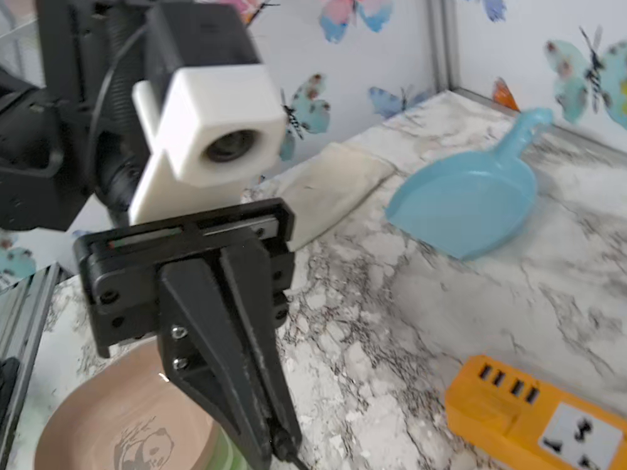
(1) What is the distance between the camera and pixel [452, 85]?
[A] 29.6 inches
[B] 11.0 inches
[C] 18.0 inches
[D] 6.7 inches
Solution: [A]
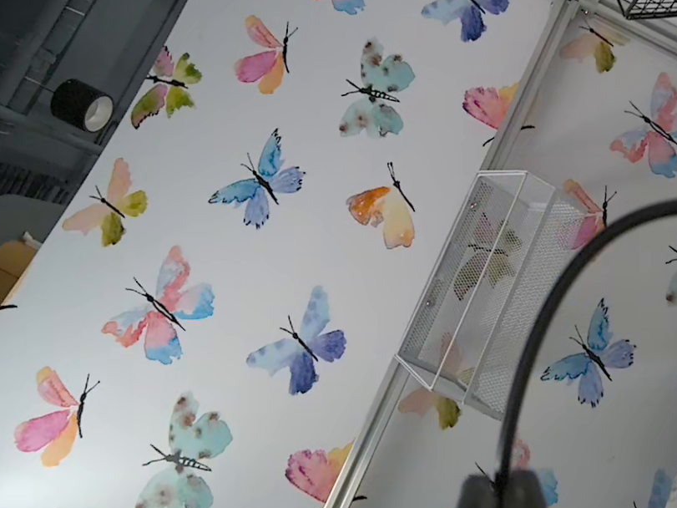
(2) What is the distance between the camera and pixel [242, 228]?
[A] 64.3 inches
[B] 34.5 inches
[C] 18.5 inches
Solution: [B]
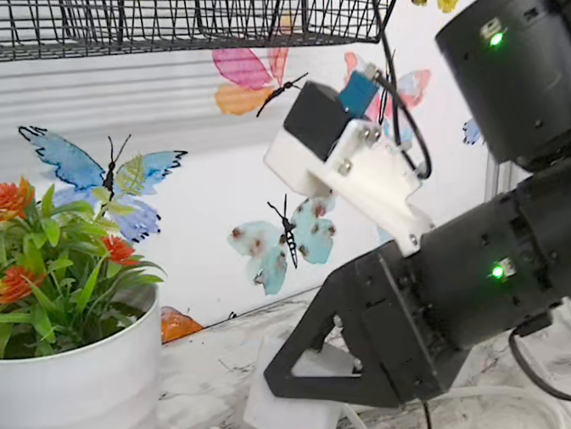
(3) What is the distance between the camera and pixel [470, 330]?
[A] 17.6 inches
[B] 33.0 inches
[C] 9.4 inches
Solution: [C]
